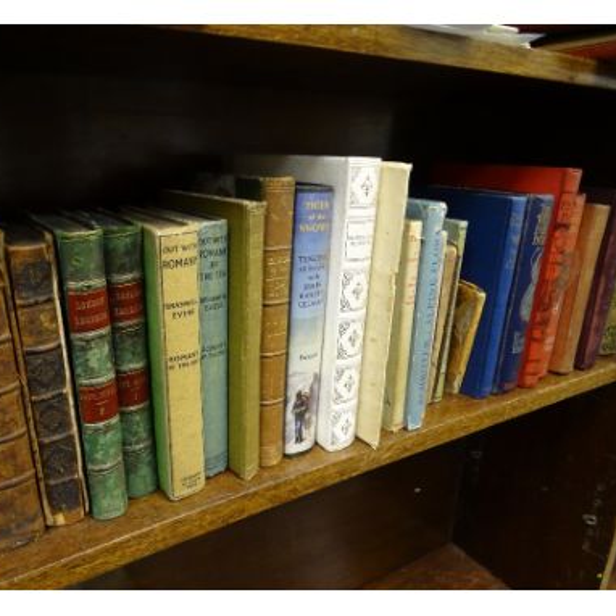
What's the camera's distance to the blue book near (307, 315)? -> Roughly 51.9 cm.
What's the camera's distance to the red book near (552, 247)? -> Roughly 61.1 cm.
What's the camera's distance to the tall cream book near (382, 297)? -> Roughly 53.1 cm.
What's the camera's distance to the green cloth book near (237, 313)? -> Roughly 48.6 cm.
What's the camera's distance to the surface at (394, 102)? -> Roughly 74.2 cm.
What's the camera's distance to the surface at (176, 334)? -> Roughly 46.5 cm.
